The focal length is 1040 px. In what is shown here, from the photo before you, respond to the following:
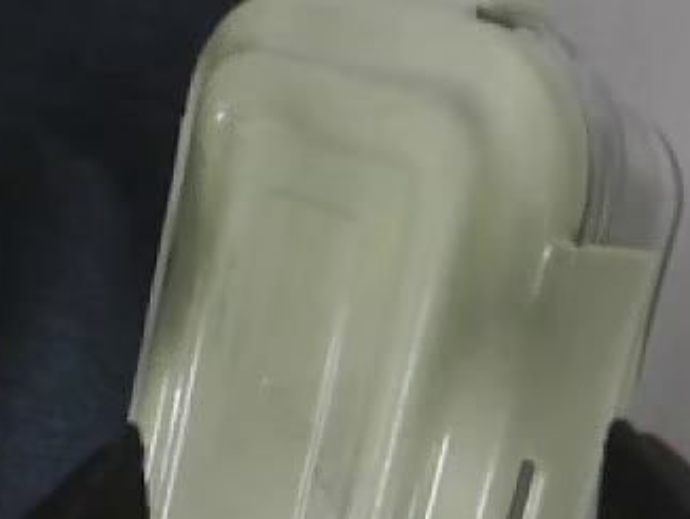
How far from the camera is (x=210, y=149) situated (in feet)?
0.675

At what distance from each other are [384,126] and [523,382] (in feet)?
0.161

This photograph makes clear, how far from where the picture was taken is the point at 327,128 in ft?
0.589

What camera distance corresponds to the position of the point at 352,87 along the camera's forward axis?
17.6 centimetres

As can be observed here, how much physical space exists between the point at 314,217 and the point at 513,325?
0.154 ft

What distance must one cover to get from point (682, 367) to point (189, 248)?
98mm

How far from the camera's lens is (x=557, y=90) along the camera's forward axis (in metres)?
0.149

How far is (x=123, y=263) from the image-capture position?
25.6 centimetres

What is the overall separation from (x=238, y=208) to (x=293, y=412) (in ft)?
0.136

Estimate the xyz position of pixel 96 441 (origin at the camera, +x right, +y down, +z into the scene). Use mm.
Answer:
(-65, 48, 274)

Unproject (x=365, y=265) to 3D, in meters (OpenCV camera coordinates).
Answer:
(0.003, 0.001, 0.170)

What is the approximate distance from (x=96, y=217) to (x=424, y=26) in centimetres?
11.0

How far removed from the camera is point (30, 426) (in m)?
0.268

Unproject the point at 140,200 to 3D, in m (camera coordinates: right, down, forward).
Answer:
(-0.050, -0.014, 0.254)

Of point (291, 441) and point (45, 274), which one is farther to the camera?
point (45, 274)

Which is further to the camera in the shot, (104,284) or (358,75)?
(104,284)

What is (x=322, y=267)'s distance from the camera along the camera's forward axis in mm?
178

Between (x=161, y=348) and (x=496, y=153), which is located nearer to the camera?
(x=496, y=153)

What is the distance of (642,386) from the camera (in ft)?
0.655

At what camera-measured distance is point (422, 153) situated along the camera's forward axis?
0.162 meters

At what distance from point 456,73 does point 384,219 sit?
0.026 metres
